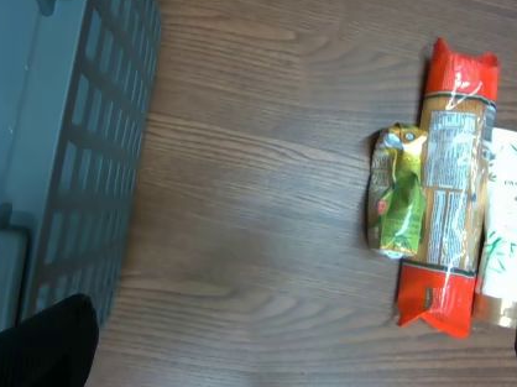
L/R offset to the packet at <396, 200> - 3.6 inches right
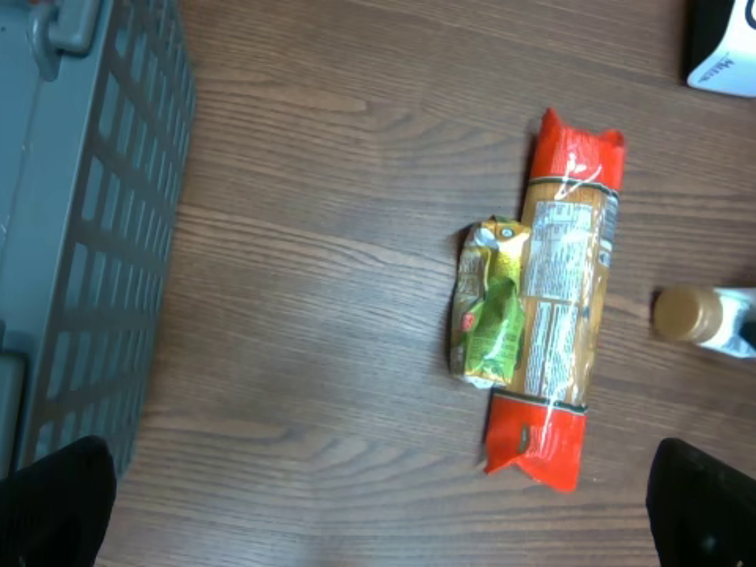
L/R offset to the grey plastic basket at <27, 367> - 4.6 inches left
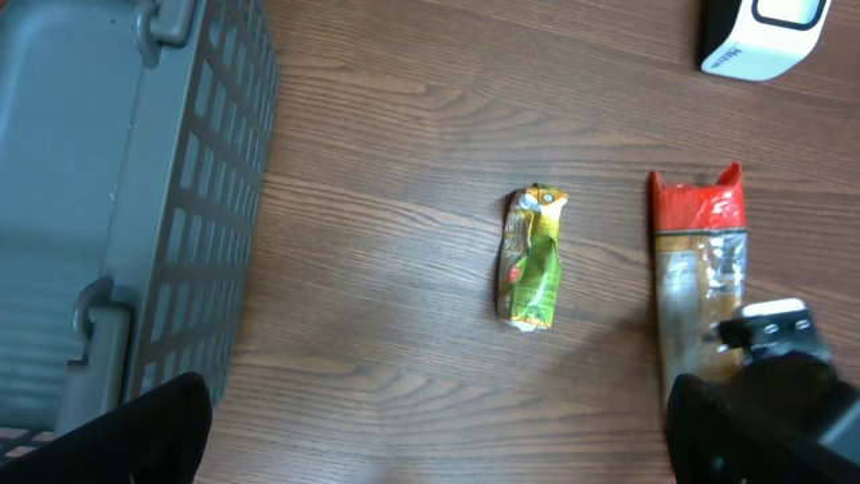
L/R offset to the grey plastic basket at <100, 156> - 12.1 inches left
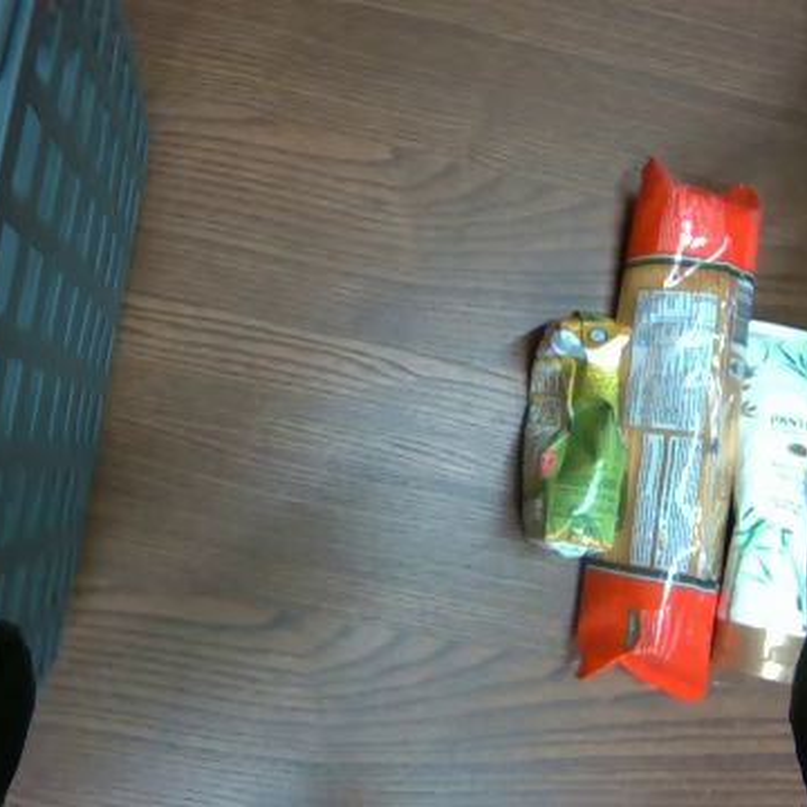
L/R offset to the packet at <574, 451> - 3.6 inches right
